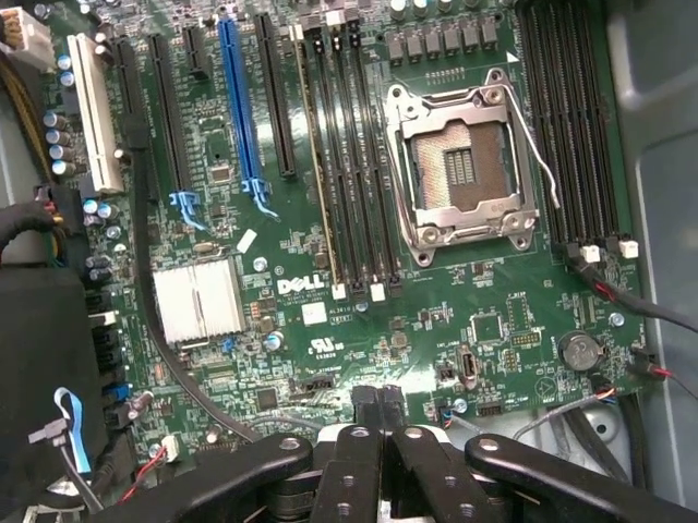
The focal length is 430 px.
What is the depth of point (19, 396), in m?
0.178
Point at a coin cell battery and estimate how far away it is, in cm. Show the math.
Pixel: (579, 350)
Endpoints: (581, 330), (581, 372)
Span in the image = 372 - 330 = 42 px
Physical span ≈ 2.3 cm
Depth = focal length × physical span / span in the image = 430 × 2.3 / 42 = 23.5 cm
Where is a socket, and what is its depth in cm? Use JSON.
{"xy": [465, 163], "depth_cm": 24.1}
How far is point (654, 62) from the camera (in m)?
0.213
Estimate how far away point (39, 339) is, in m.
0.194
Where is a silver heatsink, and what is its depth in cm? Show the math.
Pixel: (200, 303)
Endpoints: (159, 308), (238, 294)
Span in the image = √((238 - 159)² + (308 - 294)²) = 80 px
Physical span ≈ 4.6 cm
Depth = focal length × physical span / span in the image = 430 × 4.6 / 80 = 24.7 cm
